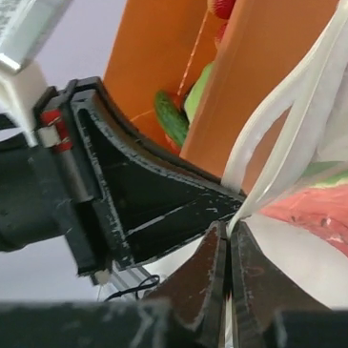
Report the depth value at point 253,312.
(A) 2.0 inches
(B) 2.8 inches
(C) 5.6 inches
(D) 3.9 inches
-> B
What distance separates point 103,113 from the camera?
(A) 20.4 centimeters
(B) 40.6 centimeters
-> A
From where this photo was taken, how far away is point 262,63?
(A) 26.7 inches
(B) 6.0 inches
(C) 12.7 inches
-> C
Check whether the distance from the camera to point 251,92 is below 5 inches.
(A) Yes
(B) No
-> B
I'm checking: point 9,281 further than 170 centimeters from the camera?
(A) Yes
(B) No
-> B
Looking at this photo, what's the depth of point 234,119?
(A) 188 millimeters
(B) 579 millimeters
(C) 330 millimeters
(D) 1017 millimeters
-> C
